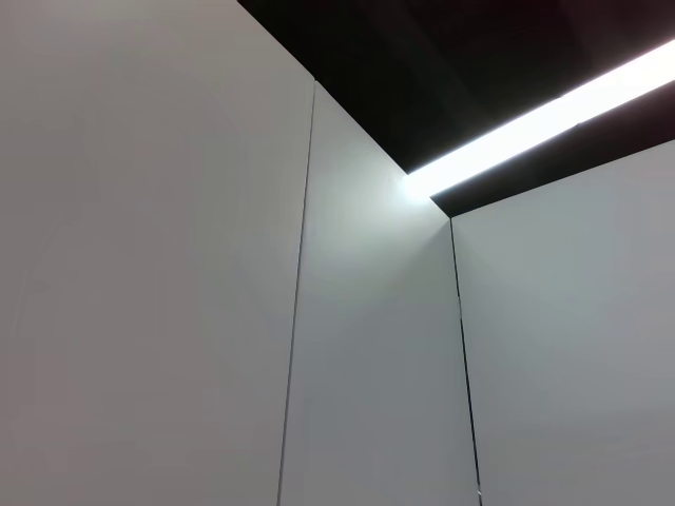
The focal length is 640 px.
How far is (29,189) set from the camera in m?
0.468

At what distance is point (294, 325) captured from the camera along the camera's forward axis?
693 mm

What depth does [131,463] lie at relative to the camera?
46.7 centimetres

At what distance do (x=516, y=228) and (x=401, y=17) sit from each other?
1.836 m

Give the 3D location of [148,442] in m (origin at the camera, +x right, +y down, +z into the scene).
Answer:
(-0.137, 0.140, 0.485)

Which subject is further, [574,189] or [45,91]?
[574,189]

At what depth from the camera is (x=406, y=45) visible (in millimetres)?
2844

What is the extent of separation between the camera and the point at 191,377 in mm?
541

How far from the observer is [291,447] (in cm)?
62.5

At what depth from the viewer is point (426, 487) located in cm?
82.9

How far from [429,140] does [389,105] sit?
35.1 cm

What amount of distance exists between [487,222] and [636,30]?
6.151ft

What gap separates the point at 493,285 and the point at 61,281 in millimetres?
799

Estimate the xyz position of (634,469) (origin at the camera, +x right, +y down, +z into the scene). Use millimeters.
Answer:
(388, 273, 829)

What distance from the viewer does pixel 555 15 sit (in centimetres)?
257.1

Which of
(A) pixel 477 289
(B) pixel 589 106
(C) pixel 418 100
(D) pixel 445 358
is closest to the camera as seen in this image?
(D) pixel 445 358

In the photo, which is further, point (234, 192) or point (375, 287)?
point (375, 287)

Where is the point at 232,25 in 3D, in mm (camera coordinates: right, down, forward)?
(-119, -279, 782)

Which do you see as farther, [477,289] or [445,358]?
[477,289]

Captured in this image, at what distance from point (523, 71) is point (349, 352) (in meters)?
2.459

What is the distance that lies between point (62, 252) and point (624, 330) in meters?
0.761

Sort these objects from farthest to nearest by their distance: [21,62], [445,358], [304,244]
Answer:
[445,358] > [304,244] > [21,62]

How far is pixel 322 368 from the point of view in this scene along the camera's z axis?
712 mm
